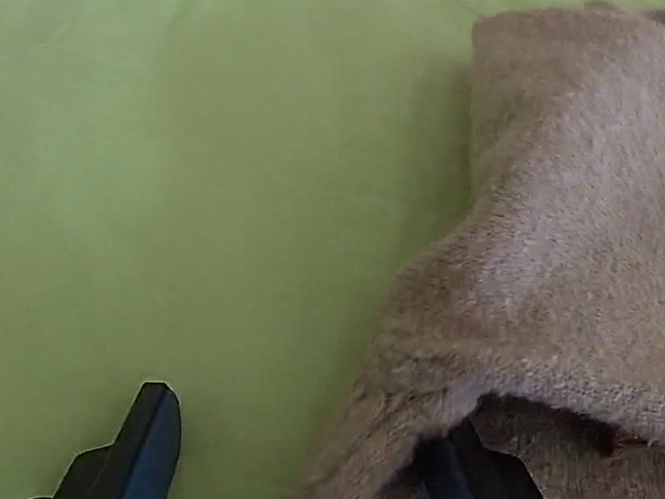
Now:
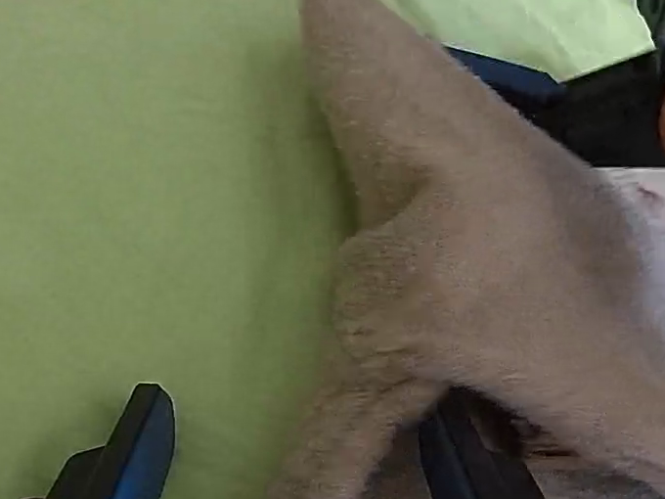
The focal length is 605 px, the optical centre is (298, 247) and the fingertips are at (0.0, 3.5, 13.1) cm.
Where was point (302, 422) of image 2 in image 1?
[333, 423]
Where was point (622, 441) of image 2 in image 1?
out of view
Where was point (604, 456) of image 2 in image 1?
out of view
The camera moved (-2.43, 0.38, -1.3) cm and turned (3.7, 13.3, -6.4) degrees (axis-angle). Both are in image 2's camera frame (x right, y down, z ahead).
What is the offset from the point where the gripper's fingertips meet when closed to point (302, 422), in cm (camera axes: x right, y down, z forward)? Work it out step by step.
Same point in image 1: (333, 423)
Lens distortion: small
With the camera's turn undone = (333, 423) rotated by (-3.7, -13.3, 6.4) degrees = (168, 465)
Shift in x = 168 - 302 = -134 px
Pixels from centre = 168 - 298 = -130 px
Depth = (focal length * move right - pixels from centre * move ahead) / shift = (605 * (-2.43) - (-130) * (-1.3)) / (-134) = (-1470.15 - 169) / (-134) = -1639.15 / (-134) = 12.2 cm
Right of the camera = (x - centre x) * depth / focal length = (302 - 298) * 12.2 / 605 = 0.1 cm
Down from the camera = (y - centre y) * depth / focal length = (422 - 247) * 12.2 / 605 = 3.5 cm
From the fingertips = (right, down, depth) - fingertips = (0.1, 3.5, 12.2) - (0.0, 3.5, 13.1) = (0.1, 0.0, -0.9) cm
Between the fingers? yes
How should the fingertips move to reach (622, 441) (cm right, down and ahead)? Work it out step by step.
Same point in image 1: out of view, so can't triangulate
Estimated depth: about 11.9 cm
Right of the camera: about 7.4 cm
Down from the camera: about 4.4 cm
From the fingertips = (right, down, depth) - fingertips = (7.4, 4.4, 11.9) - (0.0, 3.5, 13.1) = (7.4, 0.9, -1.2) cm
Between the fingers? no
